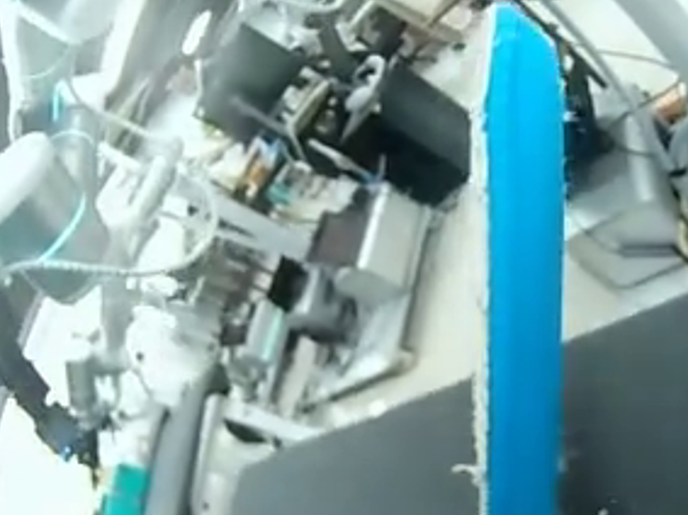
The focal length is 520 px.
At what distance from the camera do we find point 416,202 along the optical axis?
220.9 centimetres

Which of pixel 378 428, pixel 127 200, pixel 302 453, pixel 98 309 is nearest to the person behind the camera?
pixel 378 428

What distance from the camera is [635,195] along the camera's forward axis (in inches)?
31.70

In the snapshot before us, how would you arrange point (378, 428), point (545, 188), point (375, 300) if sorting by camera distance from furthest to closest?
point (375, 300), point (378, 428), point (545, 188)

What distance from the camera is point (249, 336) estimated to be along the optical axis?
3269 millimetres

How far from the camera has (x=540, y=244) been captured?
0.065 meters

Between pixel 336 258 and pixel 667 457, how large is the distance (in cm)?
182.1

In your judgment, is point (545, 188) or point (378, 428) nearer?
point (545, 188)

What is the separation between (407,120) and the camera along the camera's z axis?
6.850 feet

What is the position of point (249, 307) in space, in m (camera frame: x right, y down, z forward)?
(-0.703, 0.333, 3.734)

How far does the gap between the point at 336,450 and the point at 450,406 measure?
5.97 inches

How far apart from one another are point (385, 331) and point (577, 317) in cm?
91.1

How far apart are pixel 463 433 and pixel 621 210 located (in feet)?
2.374

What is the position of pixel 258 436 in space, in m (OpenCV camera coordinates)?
(-0.257, 0.473, 1.368)

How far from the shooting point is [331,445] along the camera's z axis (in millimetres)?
416

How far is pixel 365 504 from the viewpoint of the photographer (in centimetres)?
32.4

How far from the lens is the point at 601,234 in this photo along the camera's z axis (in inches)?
34.47

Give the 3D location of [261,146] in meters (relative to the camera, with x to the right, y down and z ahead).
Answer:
(-0.426, -0.538, 2.469)

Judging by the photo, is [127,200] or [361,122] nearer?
[127,200]

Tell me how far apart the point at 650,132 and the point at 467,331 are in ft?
3.228

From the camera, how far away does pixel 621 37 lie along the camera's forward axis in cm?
169.3

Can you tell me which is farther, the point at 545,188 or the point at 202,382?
the point at 202,382

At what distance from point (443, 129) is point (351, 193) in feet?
1.579
